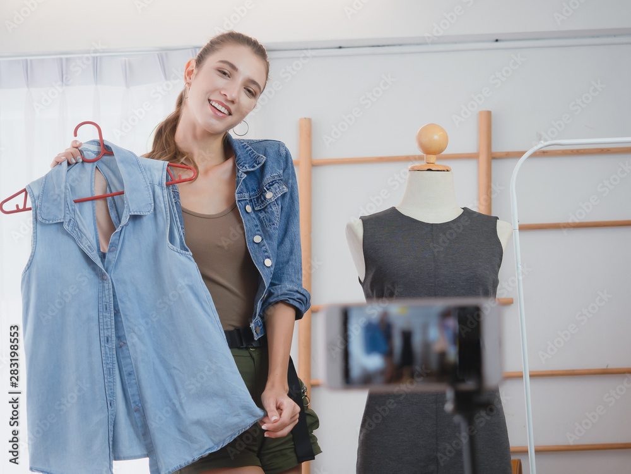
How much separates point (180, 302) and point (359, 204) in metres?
1.78

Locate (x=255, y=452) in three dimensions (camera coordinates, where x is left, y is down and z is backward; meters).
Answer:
(0.14, 0.49, -1.23)

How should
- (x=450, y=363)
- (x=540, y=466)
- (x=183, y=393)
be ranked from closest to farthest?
(x=450, y=363), (x=183, y=393), (x=540, y=466)

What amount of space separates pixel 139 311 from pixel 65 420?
259 millimetres

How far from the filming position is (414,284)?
125cm

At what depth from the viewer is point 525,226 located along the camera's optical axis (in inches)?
107

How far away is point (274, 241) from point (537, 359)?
76.7 inches

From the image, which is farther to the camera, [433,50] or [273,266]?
[433,50]

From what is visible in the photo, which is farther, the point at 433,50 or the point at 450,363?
the point at 433,50

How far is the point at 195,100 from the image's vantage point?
1310mm

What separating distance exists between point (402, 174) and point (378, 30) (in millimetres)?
742

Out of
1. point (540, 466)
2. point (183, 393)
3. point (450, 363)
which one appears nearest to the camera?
point (450, 363)

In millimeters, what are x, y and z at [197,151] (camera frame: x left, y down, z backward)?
(294, -212, -1361)

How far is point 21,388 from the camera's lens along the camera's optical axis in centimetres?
279

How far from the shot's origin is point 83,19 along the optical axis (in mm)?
2846

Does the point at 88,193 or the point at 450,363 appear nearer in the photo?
the point at 450,363

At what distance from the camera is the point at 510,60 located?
2.82 meters

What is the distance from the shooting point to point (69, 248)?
1153 millimetres

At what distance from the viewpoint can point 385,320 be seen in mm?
938

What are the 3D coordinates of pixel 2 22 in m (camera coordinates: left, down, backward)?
(1.65, -1.13, -2.87)

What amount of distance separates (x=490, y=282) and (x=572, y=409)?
1806 millimetres

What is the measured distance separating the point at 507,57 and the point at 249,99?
1.98 meters

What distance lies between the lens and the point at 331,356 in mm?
941
